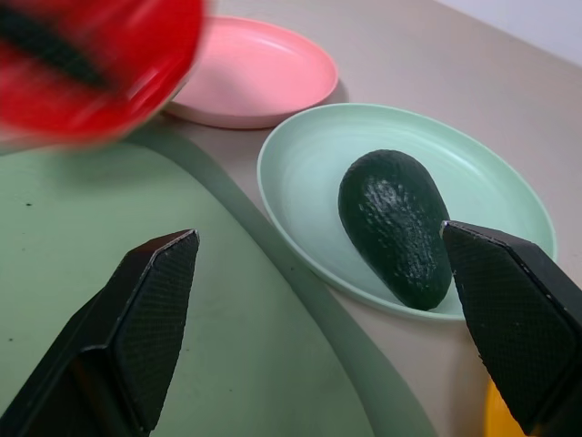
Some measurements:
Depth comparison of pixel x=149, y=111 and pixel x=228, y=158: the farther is pixel x=228, y=158.
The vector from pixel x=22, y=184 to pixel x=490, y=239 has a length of 0.246 meters.
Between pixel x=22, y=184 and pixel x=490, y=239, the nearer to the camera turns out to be pixel x=490, y=239.
